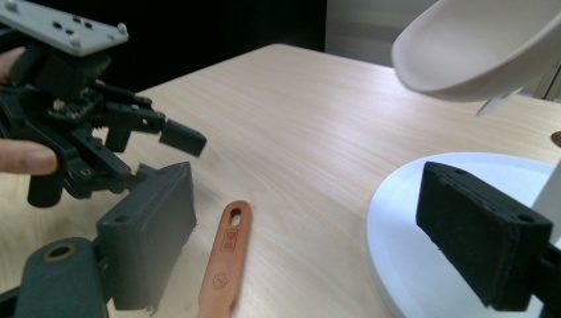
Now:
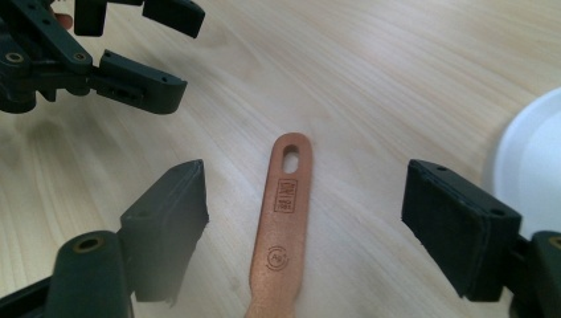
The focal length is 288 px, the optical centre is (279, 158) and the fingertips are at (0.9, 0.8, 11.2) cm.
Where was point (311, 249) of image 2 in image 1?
[246, 277]
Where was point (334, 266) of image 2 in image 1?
[261, 287]
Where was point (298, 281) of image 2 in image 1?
[233, 295]
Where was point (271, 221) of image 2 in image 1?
[218, 257]
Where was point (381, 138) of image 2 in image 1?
[301, 201]
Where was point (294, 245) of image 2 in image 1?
[232, 271]
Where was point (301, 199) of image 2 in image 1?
[239, 242]
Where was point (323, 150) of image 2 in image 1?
[260, 211]
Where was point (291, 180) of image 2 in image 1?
[234, 230]
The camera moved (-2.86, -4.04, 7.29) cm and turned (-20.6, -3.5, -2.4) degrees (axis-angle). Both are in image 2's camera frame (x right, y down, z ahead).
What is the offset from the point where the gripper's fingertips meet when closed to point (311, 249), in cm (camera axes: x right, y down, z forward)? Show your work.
Same point in image 1: (246, 277)
Lens distortion: small
Corrected for the turn = (246, 277) rotated by (20.6, 3.5, 2.4) degrees = (263, 166)
Disparity in y = 166 - 249 = -83 px
Pixels from centre = 166 - 158 = 8 px
Depth = (focal length * move down - pixels from centre * move ahead) / disparity = (288 * (-4.04) - 8 * 7.29) / (-83) = (-1163.52 - 58.32) / (-83) = -1221.84 / (-83) = 14.7 cm
Right of the camera = (x - centre x) * depth / focal length = (311 - 279) * 14.7 / 288 = 1.6 cm
Down from the camera = (y - centre y) * depth / focal length = (249 - 158) * 14.7 / 288 = 4.6 cm
From the fingertips = (right, down, depth) - fingertips = (1.6, 4.6, 14.7) - (0.9, 0.8, 11.2) = (0.7, 3.8, 3.5) cm
Would the fingertips close on that exact spot? no
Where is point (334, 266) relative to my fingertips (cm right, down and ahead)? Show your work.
Same point in image 1: (261, 287)
Lens distortion: small
Corrected for the turn = (261, 287) rotated by (20.6, 3.5, 2.4) degrees = (277, 175)
Disparity in y = 175 - 266 = -91 px
Pixels from centre = 175 - 158 = 17 px
Depth = (focal length * move down - pixels from centre * move ahead) / disparity = (288 * (-4.04) - 17 * 7.29) / (-91) = (-1163.52 - 123.93) / (-91) = -1287.45 / (-91) = 14.1 cm
Right of the camera = (x - centre x) * depth / focal length = (334 - 279) * 14.1 / 288 = 2.7 cm
Down from the camera = (y - centre y) * depth / focal length = (266 - 158) * 14.1 / 288 = 5.3 cm
From the fingertips = (right, down, depth) - fingertips = (2.7, 5.3, 14.1) - (0.9, 0.8, 11.2) = (1.8, 4.5, 2.9) cm
Would the fingertips close on that exact spot? no
